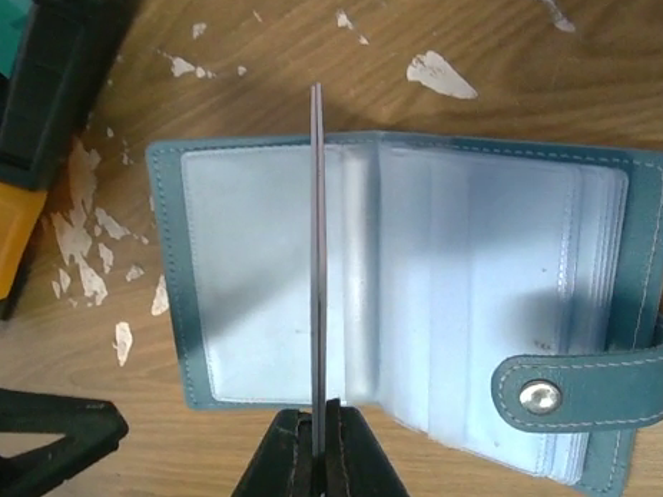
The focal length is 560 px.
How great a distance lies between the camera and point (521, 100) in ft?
0.496

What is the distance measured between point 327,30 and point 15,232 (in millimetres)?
216

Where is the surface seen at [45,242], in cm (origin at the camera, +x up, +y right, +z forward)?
(0.4, -18.5, 35.6)

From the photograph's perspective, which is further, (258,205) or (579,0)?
(258,205)

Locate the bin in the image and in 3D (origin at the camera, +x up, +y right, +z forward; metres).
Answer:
[70, 45], at (0.078, -0.100, 0.211)

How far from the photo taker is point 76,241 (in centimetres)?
32.9

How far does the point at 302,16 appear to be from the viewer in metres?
0.185

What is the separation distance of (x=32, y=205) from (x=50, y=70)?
90mm

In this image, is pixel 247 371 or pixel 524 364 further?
pixel 247 371

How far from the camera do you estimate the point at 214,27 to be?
211 millimetres

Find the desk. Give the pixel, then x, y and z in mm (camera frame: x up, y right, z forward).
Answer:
(657, 32), at (49, 75, 129)

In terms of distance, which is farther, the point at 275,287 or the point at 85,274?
the point at 85,274

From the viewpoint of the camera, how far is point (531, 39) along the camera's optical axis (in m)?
0.145

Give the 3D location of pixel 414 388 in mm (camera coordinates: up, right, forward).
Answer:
(-47, 28, 188)

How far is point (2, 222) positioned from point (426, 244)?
0.239 m

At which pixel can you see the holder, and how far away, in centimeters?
[245, 272], 19.2 centimeters

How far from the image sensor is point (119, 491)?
0.406 m

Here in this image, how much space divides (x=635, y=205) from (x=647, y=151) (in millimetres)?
14

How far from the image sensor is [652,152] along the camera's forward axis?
0.442 feet

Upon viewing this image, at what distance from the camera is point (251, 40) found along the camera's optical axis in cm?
20.1
